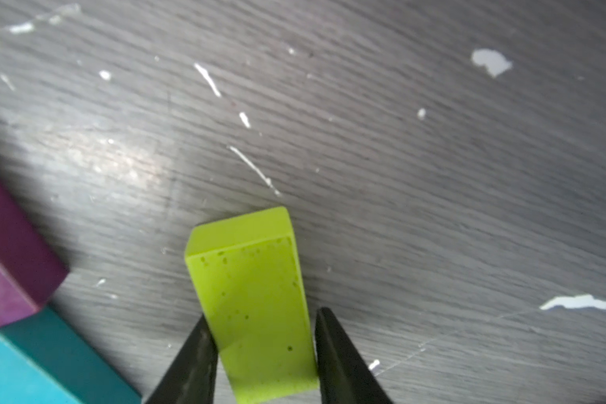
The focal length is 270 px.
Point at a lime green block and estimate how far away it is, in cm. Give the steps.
Position in the image: (242, 257)
Edge pixels: (206, 319), (304, 296)
Size in pixels = sqrt((304 - 206)^2 + (319 - 296)^2) = 101 px
Actual size: about 2.9 cm
Distance from the camera = focal length * actual size / size in pixels = 270 * 2.9 / 101 = 7.8 cm
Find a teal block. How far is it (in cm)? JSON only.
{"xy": [31, 363], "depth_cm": 7.8}
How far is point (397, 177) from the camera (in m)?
0.081
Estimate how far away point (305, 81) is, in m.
0.070
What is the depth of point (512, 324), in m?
0.107
